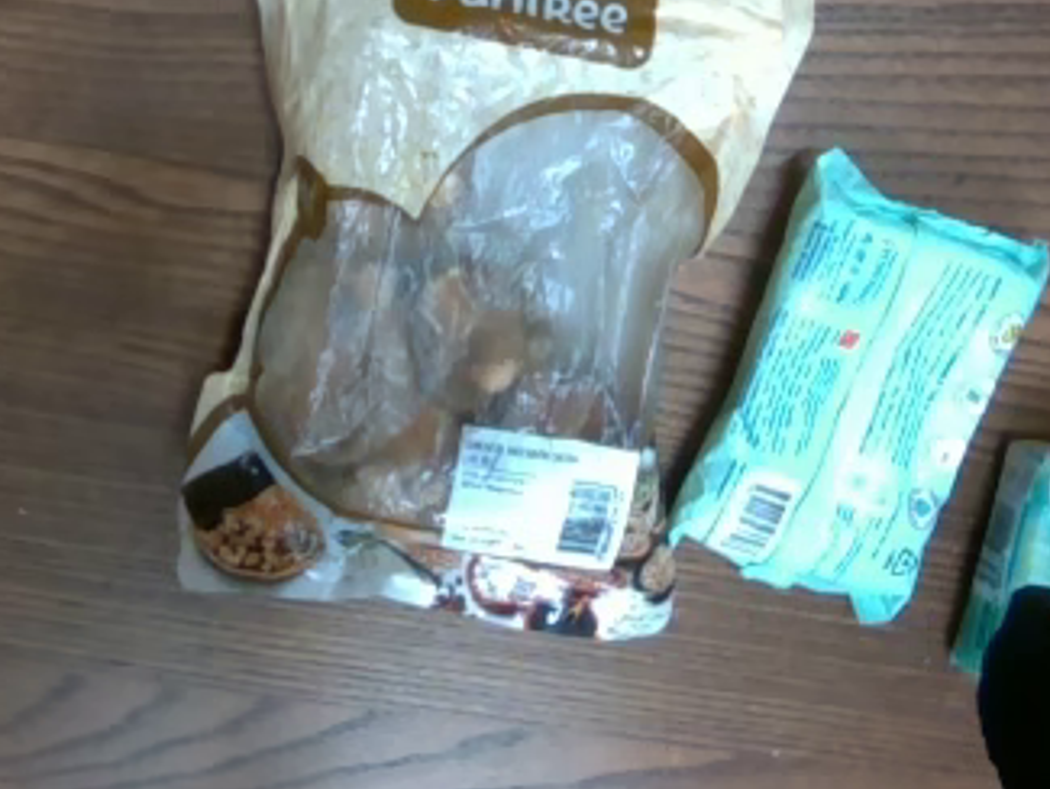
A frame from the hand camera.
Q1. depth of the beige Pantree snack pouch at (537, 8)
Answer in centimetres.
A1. 28.0 cm

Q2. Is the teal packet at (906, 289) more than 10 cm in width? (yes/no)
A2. no

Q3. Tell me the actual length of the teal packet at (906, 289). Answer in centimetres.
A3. 11.7 cm

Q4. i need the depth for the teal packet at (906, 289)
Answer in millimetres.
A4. 292 mm

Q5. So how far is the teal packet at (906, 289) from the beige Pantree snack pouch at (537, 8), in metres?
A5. 0.129 m

